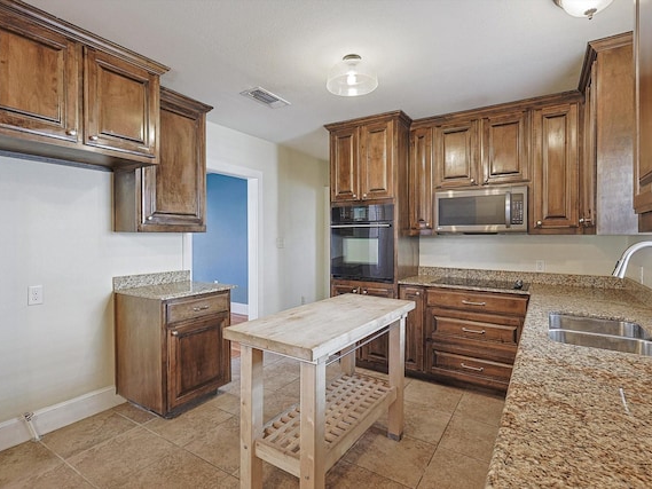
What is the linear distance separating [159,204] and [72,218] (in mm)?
584

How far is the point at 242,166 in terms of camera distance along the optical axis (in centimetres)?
384

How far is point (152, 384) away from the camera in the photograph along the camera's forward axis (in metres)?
2.52

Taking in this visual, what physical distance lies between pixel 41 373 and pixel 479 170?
12.3ft

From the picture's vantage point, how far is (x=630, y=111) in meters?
2.01

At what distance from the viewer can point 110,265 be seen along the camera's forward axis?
274 cm

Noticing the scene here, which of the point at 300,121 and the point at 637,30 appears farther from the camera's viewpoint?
the point at 300,121

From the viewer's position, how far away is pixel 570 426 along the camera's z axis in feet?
2.52

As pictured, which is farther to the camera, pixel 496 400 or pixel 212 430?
pixel 496 400

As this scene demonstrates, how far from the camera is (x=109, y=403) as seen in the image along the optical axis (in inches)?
106

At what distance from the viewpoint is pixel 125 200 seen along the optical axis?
2.65m

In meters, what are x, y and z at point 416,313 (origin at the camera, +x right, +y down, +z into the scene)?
(0.83, 0.63, 3.25)

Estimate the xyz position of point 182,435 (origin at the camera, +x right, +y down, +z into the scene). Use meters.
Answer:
(-0.95, 1.27, 2.33)

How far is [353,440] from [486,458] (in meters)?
0.88

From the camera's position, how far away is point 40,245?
2.35 meters

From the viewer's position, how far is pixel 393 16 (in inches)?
73.0

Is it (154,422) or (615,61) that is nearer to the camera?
(615,61)

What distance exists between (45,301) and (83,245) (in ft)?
1.46

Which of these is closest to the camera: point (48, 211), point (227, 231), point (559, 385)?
point (559, 385)

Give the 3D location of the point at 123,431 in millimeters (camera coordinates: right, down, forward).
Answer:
(-1383, 1273, 2387)

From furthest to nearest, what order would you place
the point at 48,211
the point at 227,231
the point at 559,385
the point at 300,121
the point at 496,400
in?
the point at 227,231 → the point at 300,121 → the point at 496,400 → the point at 48,211 → the point at 559,385

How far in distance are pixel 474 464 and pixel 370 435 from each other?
64 centimetres

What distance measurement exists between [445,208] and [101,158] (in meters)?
2.83
